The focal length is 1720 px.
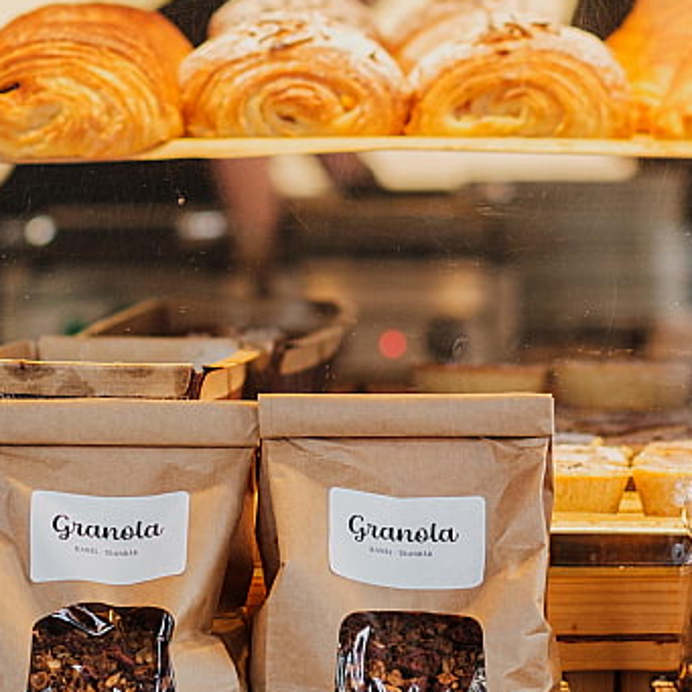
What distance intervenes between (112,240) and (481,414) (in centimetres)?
97

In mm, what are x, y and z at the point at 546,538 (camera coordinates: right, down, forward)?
(188, 180, 1607)

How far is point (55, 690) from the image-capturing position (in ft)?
5.25

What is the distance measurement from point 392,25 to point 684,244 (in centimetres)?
54

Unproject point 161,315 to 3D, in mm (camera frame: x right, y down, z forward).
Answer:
(-261, -43, 2448)

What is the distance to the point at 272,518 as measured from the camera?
5.30 feet

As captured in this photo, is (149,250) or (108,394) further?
(149,250)

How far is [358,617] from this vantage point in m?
1.61

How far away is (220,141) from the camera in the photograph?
223 centimetres

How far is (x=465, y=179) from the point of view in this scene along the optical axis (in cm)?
243

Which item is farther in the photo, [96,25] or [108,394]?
[96,25]

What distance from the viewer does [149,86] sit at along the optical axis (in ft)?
7.31

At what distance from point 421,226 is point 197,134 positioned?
36 centimetres

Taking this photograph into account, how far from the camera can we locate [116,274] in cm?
243

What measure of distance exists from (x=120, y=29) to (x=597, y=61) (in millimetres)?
639

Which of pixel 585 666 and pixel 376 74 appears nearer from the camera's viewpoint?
pixel 585 666

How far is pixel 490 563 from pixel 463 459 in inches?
3.9

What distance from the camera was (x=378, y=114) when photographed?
2.20 metres

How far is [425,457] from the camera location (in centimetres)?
161

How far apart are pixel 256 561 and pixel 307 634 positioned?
29cm

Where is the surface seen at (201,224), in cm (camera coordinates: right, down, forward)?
(-20, -17, 243)
